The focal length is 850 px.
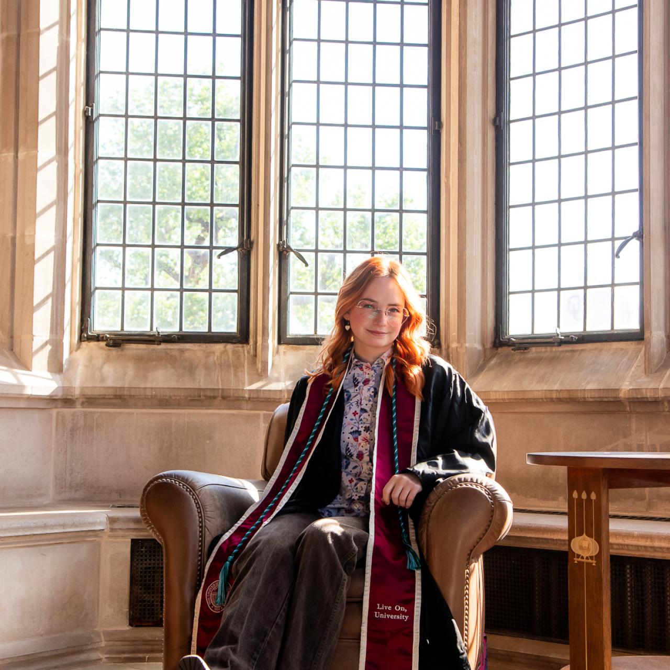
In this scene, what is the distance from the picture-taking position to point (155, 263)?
4465 mm

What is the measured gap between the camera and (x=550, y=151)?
4.25 m

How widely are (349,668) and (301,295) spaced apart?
2.46 meters

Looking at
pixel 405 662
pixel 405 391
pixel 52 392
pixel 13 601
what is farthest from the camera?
pixel 52 392

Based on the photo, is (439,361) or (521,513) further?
(521,513)

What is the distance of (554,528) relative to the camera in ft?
10.6

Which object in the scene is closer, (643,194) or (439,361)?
(439,361)

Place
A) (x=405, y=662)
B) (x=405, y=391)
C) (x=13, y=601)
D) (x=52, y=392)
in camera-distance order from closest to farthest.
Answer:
(x=405, y=662), (x=405, y=391), (x=13, y=601), (x=52, y=392)

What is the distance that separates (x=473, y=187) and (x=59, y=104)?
214 centimetres

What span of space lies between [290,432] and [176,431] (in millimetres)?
1396

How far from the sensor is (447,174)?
4.34 m

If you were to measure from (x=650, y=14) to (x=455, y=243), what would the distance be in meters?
1.34

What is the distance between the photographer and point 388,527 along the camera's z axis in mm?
2484

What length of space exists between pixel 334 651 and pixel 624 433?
194cm

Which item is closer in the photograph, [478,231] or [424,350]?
[424,350]

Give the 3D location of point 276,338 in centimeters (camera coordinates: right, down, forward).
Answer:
(-30, 2, 435)

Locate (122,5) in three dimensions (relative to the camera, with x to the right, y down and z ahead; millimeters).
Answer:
(-1134, -1757, 4520)

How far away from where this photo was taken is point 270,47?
4383 mm

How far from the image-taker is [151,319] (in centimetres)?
444

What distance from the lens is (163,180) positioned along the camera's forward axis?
14.7 ft

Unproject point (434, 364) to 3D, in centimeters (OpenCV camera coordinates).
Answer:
(33, 10, 284)

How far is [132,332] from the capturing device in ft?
14.4

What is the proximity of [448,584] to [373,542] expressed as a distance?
0.77 ft
